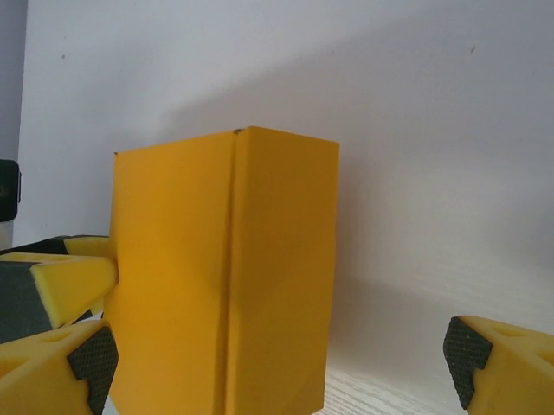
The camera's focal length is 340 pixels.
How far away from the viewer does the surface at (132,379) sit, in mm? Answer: 158
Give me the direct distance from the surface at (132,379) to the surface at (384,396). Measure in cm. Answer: 11.4
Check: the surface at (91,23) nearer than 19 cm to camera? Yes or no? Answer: no
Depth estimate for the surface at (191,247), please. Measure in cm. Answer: 12.1
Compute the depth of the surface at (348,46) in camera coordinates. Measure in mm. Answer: 155
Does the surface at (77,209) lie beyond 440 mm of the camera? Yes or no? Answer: no
